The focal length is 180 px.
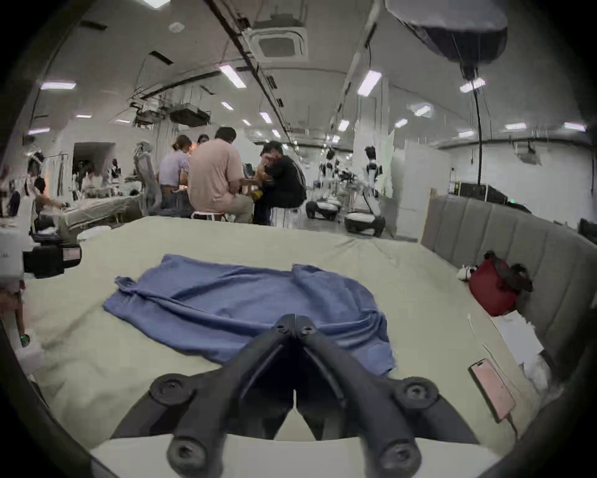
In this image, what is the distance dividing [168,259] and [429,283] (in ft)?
2.69

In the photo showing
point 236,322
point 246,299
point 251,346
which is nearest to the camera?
point 251,346

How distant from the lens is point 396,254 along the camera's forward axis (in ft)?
2.30

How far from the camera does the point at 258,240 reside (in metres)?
0.68

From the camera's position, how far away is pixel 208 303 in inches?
11.91

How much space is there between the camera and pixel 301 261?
0.56 meters

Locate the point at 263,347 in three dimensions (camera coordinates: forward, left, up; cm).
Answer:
(7.2, 1.6, -5.1)

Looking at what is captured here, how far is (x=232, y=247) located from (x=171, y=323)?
0.38 metres

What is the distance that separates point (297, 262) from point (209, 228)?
0.47m

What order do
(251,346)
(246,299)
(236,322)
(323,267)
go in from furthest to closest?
1. (323,267)
2. (246,299)
3. (236,322)
4. (251,346)

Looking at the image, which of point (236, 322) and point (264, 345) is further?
point (236, 322)

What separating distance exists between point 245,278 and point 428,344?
436 mm

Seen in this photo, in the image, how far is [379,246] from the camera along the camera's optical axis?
0.77 meters

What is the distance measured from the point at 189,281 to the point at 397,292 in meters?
0.55

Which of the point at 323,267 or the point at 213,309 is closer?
the point at 213,309

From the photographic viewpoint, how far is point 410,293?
1.435ft

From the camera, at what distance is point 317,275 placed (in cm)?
39.3

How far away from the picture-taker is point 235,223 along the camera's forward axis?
842 millimetres

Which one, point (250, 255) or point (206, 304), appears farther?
point (250, 255)

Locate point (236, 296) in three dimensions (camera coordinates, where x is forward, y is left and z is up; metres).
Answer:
(0.337, 0.127, -0.116)

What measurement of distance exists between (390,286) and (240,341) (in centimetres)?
43.4

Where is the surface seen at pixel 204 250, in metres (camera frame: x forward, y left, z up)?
(0.545, 0.317, -0.038)

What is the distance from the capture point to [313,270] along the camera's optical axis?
0.42 meters
